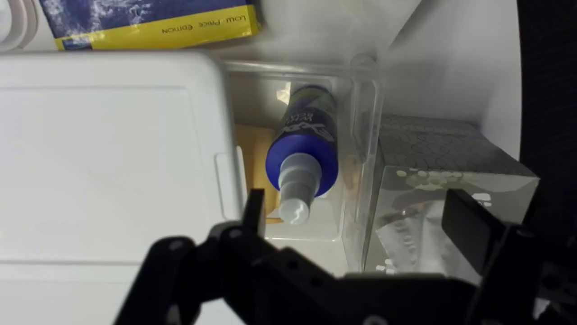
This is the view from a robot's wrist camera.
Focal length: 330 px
**So to get the container @ (327, 238) to the white nozzle, are we moving it closer to the camera or farther from the camera?
1: farther
2: closer**
2

**Hey, in this wrist-cam shot, is the container @ (327, 238) down or up from the white nozzle?
1: down
2: up**
1

**Check this for me: is the white nozzle wider than 0.009 m?
1: Yes
2: No**
1

